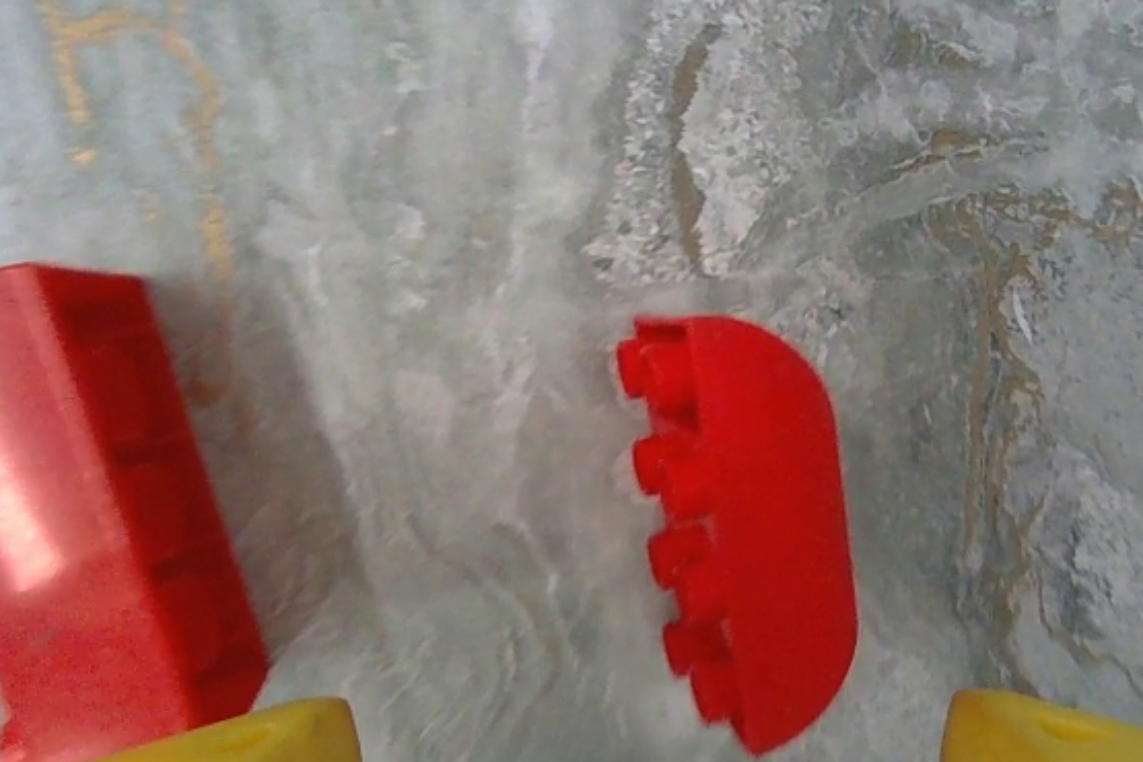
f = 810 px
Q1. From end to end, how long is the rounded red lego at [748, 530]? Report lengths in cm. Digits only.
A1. 6.1

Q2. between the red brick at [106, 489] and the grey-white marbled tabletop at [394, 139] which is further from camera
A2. grey-white marbled tabletop

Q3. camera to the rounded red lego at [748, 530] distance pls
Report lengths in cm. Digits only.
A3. 10.9

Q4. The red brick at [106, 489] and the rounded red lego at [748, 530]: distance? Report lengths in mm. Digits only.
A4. 77

